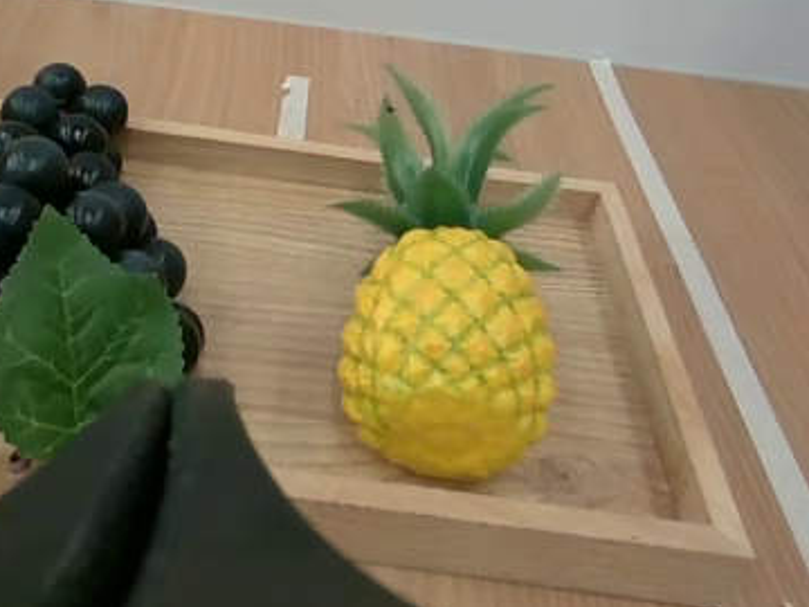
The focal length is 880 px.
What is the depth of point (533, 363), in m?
0.222
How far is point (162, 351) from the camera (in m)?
0.229
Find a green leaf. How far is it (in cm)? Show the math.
Location: (75, 329)
Edge pixels: (12, 442), (127, 273)
Size in the image = √((127 - 12)² + (442 - 273)²) = 204 px
Actual size ≈ 5.0 cm
Distance = focal length × actual size / size in the image = 880 × 5.0 / 204 = 21.6 cm
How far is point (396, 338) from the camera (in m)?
0.219
